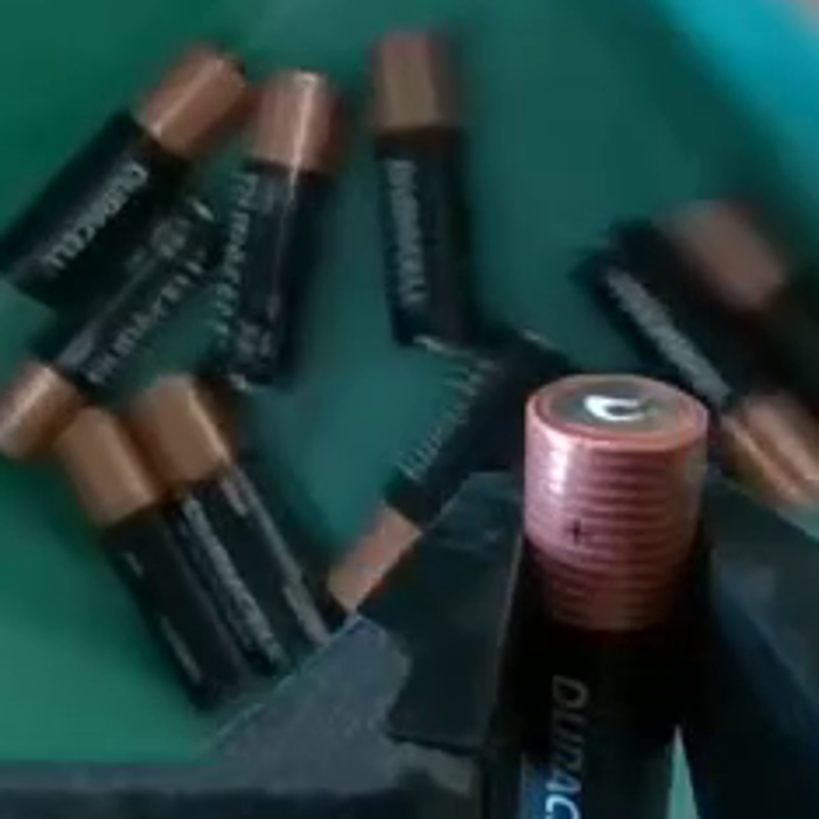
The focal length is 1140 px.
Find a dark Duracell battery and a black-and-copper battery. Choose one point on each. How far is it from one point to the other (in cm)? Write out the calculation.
Dark Duracell battery: pixel (274, 225), depth ~ 17.5 cm
Black-and-copper battery: pixel (96, 204), depth ~ 17.8 cm
Gap in the image plane ~ 2.9 cm
Depth gap = 17.8 - 17.5 = 0.3 cm
Straight-line distance = sqrt(gap in the image plane**2 + depth gap**2) = sqrt(2.9**2 + 0.3**2) = 2.9 cm
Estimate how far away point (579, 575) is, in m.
0.085
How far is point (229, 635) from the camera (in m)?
0.174
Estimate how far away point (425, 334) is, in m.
0.176
